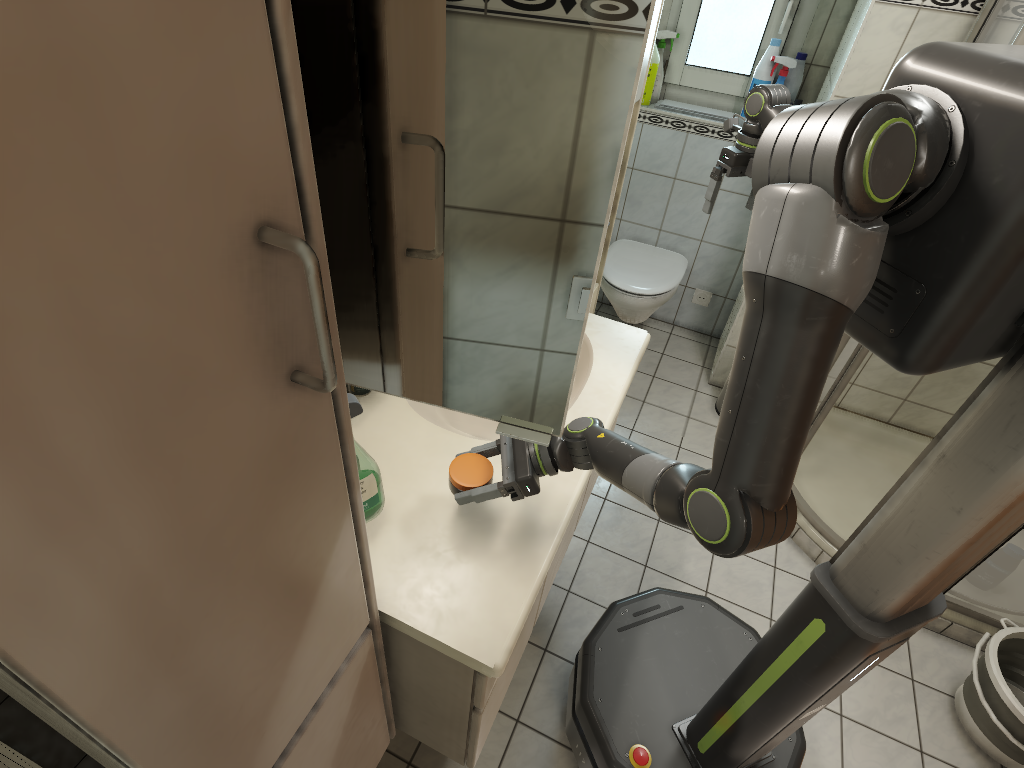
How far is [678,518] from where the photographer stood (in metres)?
0.632

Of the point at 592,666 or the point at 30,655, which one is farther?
the point at 592,666

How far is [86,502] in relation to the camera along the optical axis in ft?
0.983

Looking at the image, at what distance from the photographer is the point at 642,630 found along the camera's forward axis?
53.59 inches

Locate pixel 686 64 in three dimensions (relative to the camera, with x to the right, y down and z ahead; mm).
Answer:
(750, -1374, 2347)

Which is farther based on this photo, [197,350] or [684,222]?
[684,222]

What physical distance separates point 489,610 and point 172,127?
0.719 m

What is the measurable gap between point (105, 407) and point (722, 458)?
20.12 inches

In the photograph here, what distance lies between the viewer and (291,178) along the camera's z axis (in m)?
0.358

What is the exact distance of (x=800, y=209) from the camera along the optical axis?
44.8cm

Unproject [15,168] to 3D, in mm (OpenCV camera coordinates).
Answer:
(-201, -87, 221)

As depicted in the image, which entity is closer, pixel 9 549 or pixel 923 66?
pixel 9 549

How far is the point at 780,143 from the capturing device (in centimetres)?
46.1

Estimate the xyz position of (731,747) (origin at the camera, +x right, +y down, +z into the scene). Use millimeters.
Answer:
(413, 683, 1026)

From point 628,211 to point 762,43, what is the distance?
830 millimetres

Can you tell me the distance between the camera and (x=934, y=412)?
7.221ft

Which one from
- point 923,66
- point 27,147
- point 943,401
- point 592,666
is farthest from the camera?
point 943,401

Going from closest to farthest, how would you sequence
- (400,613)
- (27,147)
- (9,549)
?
(27,147) → (9,549) → (400,613)

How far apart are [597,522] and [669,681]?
0.671 metres

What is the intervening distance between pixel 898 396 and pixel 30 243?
267.3cm

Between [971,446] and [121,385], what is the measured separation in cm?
73.8

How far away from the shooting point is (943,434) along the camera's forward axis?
0.615 meters

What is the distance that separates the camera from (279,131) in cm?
33.7
